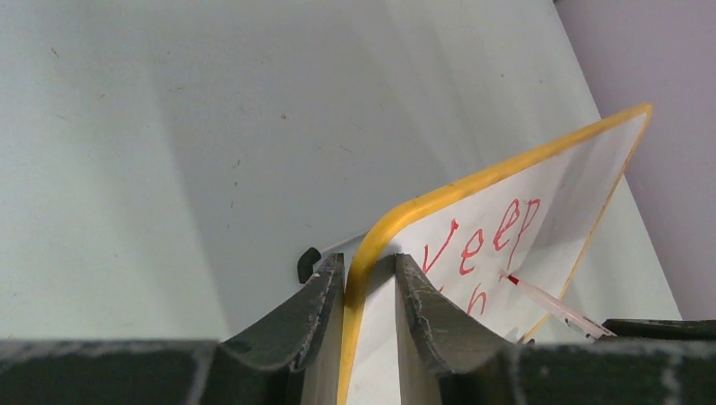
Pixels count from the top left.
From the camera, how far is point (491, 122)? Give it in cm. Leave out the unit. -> 50.6
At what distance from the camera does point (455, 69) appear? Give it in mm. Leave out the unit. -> 498
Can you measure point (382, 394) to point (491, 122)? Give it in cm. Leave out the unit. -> 38.1
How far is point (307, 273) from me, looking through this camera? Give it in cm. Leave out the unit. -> 30.9
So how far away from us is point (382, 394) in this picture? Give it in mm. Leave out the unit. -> 201
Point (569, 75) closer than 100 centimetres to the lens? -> yes
